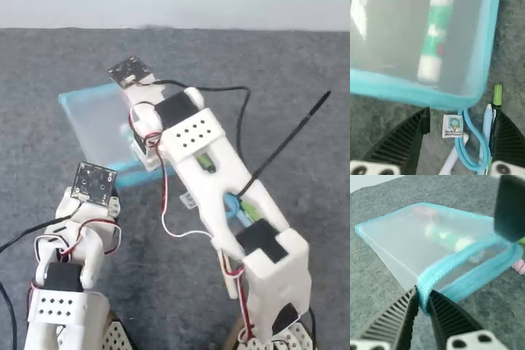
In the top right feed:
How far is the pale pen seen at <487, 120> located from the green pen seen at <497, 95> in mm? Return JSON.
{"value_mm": 35}
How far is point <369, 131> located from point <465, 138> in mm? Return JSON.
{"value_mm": 129}
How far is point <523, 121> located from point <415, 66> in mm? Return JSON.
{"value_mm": 161}
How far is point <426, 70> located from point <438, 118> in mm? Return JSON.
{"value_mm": 68}
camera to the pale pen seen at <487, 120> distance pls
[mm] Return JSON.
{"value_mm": 211}
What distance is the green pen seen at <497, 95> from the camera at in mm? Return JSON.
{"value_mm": 203}
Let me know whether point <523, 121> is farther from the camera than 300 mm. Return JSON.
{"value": false}
